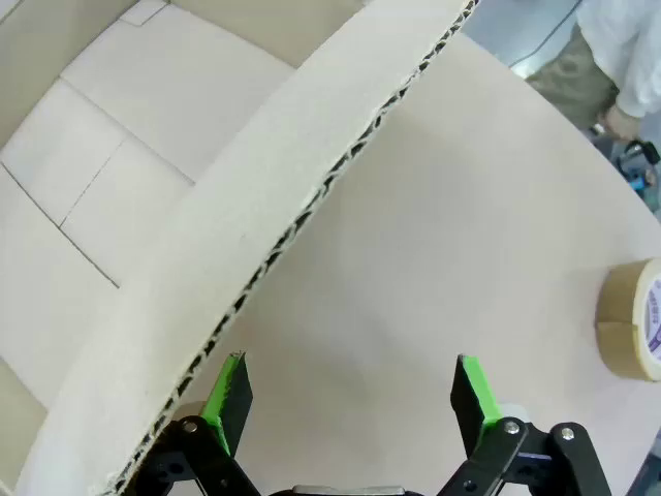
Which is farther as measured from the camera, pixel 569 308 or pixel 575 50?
pixel 575 50

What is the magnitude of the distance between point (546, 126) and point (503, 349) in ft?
0.70

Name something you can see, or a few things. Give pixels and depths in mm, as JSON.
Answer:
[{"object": "brown tape roll", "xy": [632, 321], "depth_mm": 231}]

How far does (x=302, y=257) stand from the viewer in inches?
10.14

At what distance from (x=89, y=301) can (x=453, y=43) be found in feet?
1.26

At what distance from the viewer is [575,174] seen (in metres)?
0.30

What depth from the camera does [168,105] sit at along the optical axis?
0.27 m

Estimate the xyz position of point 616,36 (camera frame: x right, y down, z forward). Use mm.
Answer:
(540, -420, 466)

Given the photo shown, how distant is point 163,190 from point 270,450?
20.0 cm

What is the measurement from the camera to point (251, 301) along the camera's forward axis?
24.9cm

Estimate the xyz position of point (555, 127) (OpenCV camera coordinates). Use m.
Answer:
(0.217, -0.126, 0.303)

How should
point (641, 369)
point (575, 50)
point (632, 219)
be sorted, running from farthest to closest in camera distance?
point (575, 50), point (632, 219), point (641, 369)

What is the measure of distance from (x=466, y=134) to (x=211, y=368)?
10.56 inches

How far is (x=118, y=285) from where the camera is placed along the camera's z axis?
0.24m

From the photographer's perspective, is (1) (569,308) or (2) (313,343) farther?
(1) (569,308)

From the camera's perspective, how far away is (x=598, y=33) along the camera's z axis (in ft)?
1.63

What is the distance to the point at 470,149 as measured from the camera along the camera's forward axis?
0.29 m

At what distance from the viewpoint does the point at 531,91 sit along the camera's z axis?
307 millimetres
